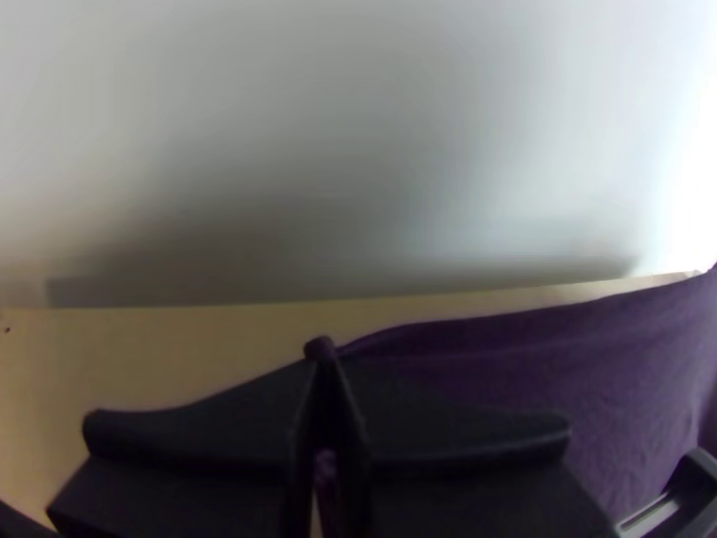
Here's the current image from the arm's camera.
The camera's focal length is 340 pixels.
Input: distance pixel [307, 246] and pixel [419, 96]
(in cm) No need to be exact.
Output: Close to 20 centimetres.
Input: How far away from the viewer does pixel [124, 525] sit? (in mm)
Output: Close to 25 millimetres.
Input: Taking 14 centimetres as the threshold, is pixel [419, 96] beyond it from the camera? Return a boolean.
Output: True
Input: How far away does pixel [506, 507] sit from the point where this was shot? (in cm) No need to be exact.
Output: I'd estimate 3 centimetres.
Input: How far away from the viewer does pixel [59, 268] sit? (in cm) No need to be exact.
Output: Roughly 32 centimetres.
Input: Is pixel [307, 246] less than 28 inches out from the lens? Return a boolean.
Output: True
